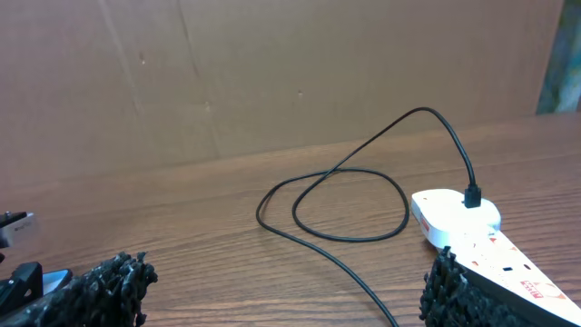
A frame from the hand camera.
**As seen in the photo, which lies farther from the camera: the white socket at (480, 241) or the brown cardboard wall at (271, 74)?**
the brown cardboard wall

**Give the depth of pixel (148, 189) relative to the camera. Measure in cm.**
approximately 57.1cm

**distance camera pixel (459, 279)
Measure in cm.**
approximately 7.8cm

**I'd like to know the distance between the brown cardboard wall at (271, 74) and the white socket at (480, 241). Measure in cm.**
approximately 44.4cm

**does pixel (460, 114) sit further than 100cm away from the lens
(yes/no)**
no

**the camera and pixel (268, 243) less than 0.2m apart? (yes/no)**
no

